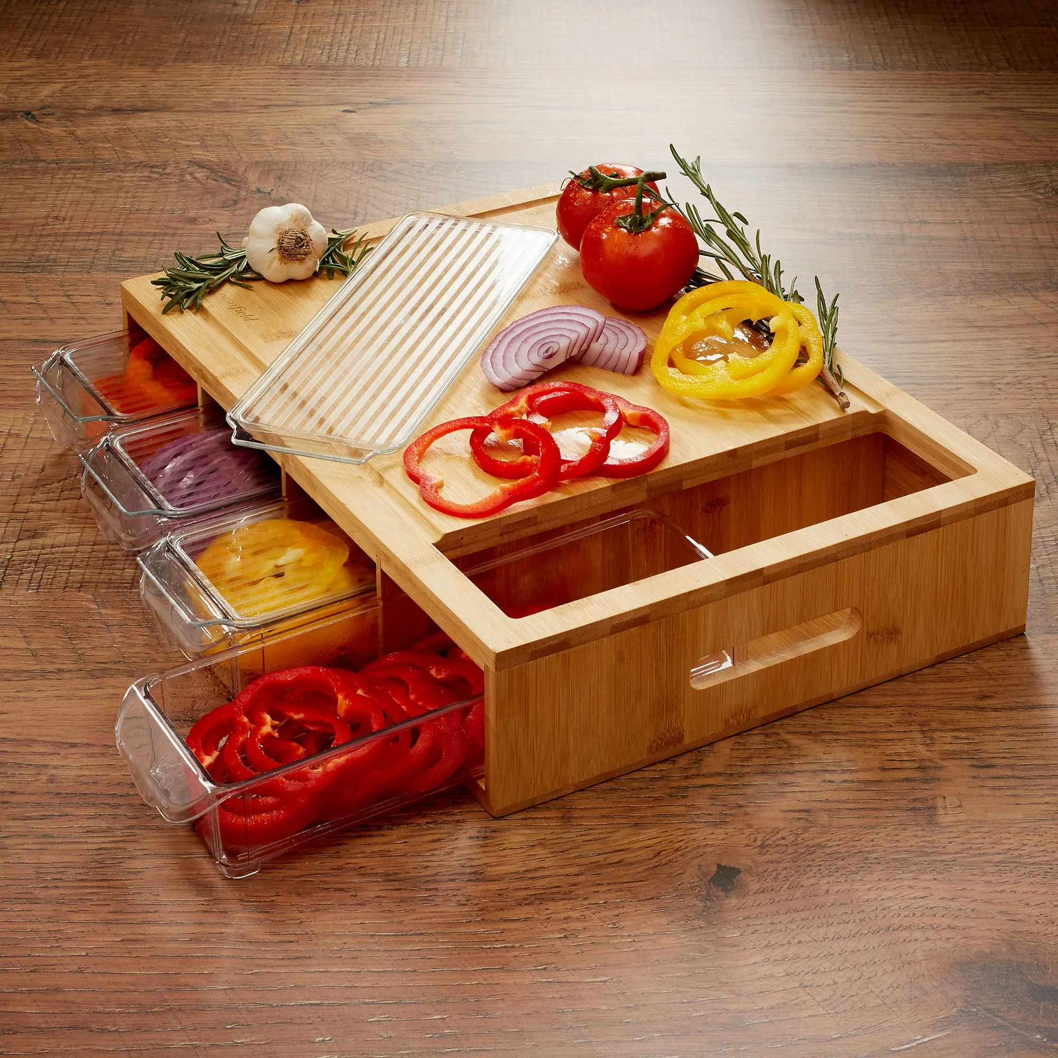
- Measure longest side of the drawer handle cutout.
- I'd guess 11 centimeters.
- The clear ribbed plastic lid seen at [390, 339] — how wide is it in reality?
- Looks like 9 centimeters.
